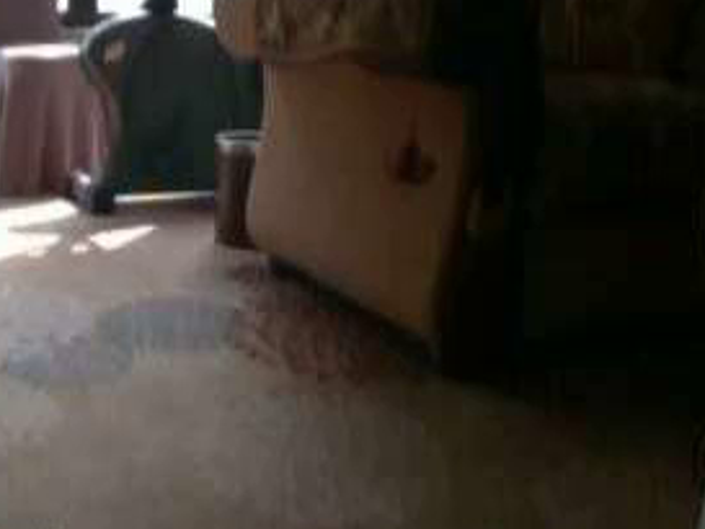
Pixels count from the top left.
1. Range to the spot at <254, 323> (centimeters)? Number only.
198.1
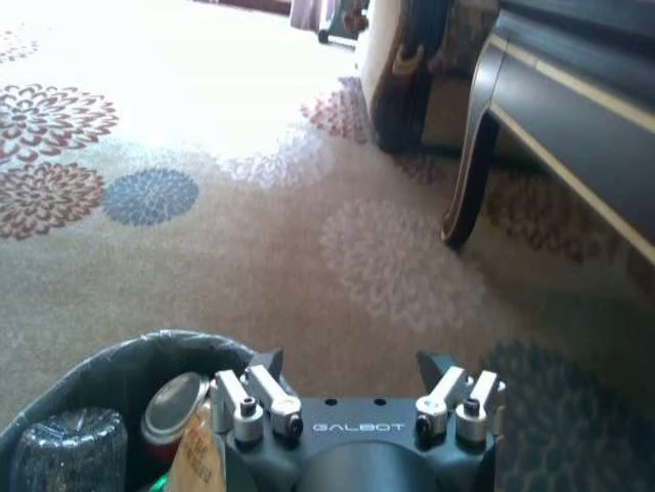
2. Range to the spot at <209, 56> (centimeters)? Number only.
193.9
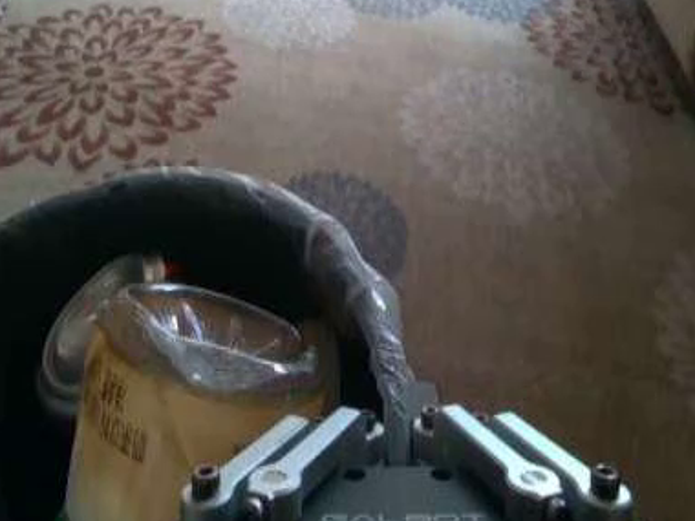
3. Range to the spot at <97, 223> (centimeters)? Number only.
25.0
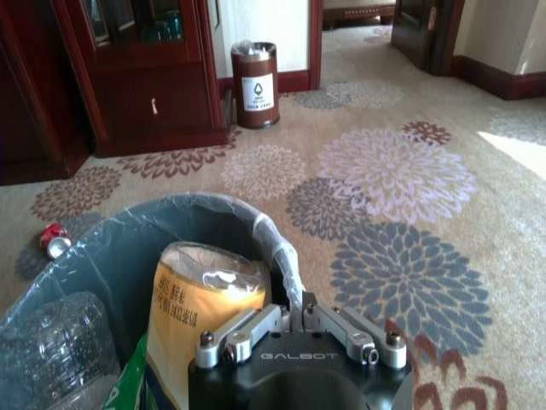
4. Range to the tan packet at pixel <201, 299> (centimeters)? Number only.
14.7
